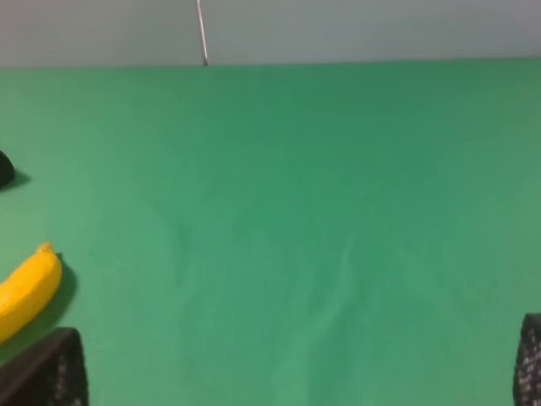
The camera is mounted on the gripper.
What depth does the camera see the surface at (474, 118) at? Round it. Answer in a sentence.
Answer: The distance from the camera to the surface at (474, 118) is 0.62 m.
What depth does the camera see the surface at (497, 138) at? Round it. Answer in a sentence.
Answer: The distance from the camera to the surface at (497, 138) is 0.59 m.
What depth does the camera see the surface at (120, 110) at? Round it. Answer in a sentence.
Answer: The distance from the camera to the surface at (120, 110) is 0.63 m.
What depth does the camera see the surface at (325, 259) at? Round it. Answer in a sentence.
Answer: The distance from the camera to the surface at (325, 259) is 0.48 m.
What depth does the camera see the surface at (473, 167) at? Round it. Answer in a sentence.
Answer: The distance from the camera to the surface at (473, 167) is 0.56 m.
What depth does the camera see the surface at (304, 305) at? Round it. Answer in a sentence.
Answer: The distance from the camera to the surface at (304, 305) is 0.44 m.
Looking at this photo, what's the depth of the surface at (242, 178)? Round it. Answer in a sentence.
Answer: The surface at (242, 178) lies at roughly 0.55 m from the camera.
